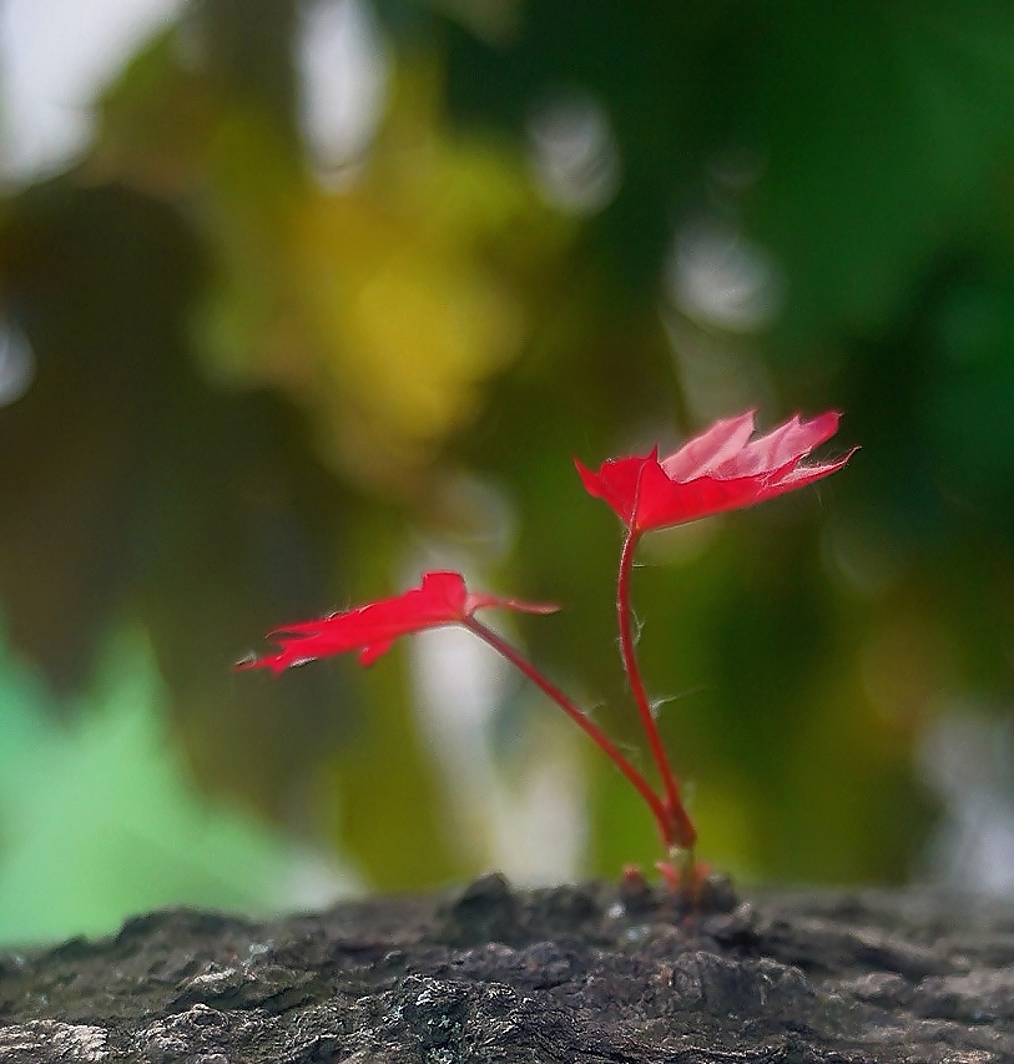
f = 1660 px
depth from camera for the young red sprout at (640, 510)
124 mm
How far away does the red stem at (644, 706) sit from the point where this was shot?
135 mm
Guess how far the surface at (682, 495) is from the lens.
123 mm
Measure how far the young red sprout at (640, 510) and the red stem at (644, 706) are from each other.
19 mm
